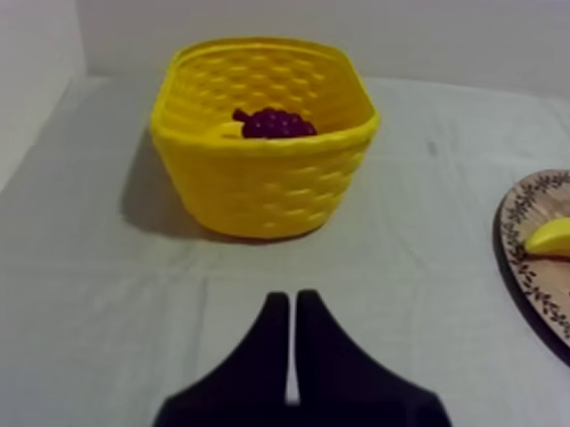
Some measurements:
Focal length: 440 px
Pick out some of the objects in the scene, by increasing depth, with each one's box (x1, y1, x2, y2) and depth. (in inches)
1. yellow basket: [150, 37, 379, 238], 13.6 in
2. purple toy grapes: [232, 108, 317, 139], 18.1 in

